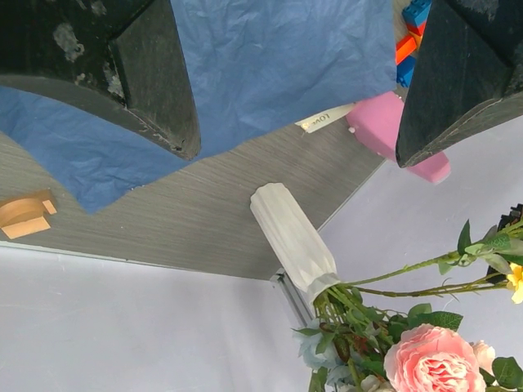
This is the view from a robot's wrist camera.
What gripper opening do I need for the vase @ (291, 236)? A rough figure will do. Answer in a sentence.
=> That'd be about 0.08 m.
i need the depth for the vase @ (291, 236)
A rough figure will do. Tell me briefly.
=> About 0.59 m from the camera.
